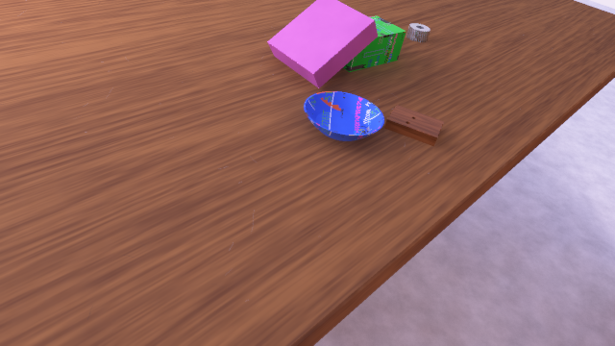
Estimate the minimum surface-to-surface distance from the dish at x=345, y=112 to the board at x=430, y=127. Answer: 1.1 centimetres
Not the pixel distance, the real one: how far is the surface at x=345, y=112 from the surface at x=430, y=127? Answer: 10.0 centimetres
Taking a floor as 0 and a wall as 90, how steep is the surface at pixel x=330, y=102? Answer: 48 degrees
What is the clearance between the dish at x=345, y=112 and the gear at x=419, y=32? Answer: 28.5 centimetres
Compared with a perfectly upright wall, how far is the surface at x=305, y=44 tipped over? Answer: 58 degrees
